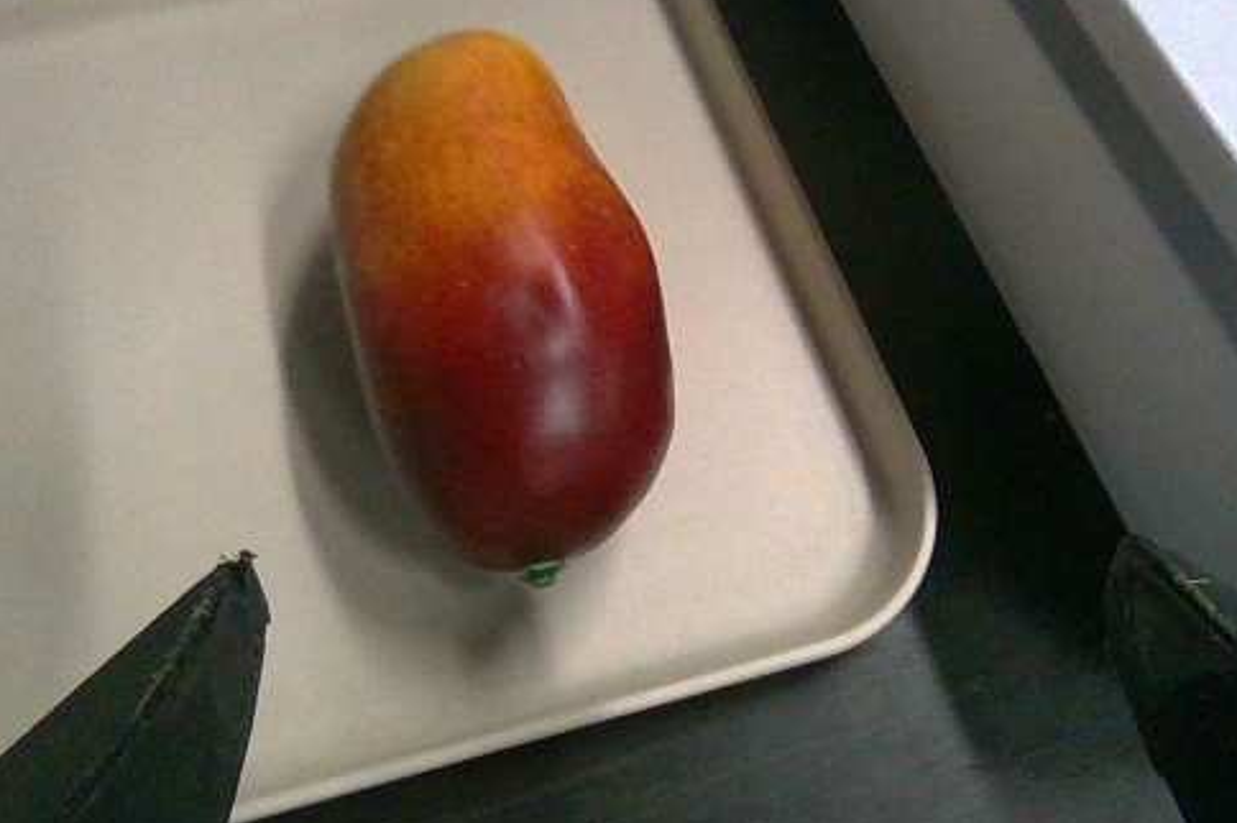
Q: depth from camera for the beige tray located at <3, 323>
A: 23.8 cm.
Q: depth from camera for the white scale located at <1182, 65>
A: 15.9 cm.
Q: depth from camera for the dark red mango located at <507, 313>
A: 17.8 cm.
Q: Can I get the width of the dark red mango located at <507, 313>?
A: 5.7 cm.
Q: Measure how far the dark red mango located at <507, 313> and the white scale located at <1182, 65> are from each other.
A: 11.4 cm.
